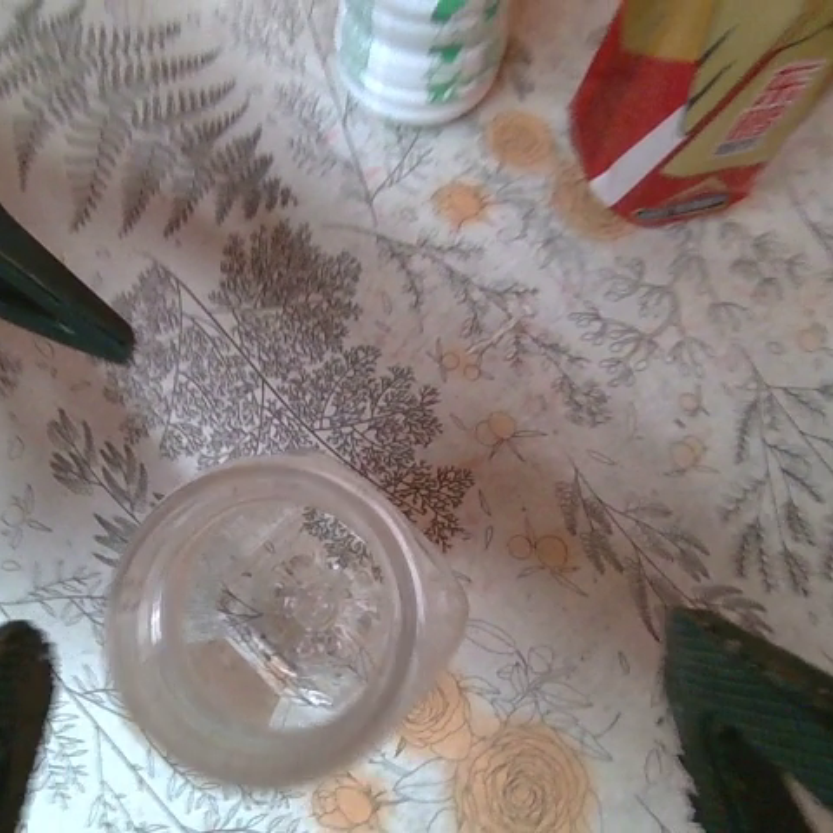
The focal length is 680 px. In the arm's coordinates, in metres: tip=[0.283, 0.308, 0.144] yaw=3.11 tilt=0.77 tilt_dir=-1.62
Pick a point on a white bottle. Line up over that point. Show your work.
White bottle: at (419, 61)
Spot straight below the gripper: (349, 637)
Offset right in the picture ≈ 0.028 m
Offset up in the picture ≈ 0.196 m
Picture right, in the arm's axes = (cos(yaw), sin(yaw)) = (cos(3.11), sin(3.11)) = (-1.000, 0.032)
Picture up, in the arm's axes = (-sin(yaw), cos(yaw)) = (-0.032, -1.000)
Move = offset right × picture right + offset up × picture up = 0.028 × (-1.000, 0.032) + 0.196 × (-0.032, -1.000) = (-0.034, -0.195) m
Goal = tip + move = (0.283, 0.308) + (-0.034, -0.195) = (0.249, 0.113) m
Distance to move = √((-0.034)² + (-0.195)²) = 0.198 m
Lined up to begin with (within 0.02 m)? 0.198 ≥ 0.02, so no
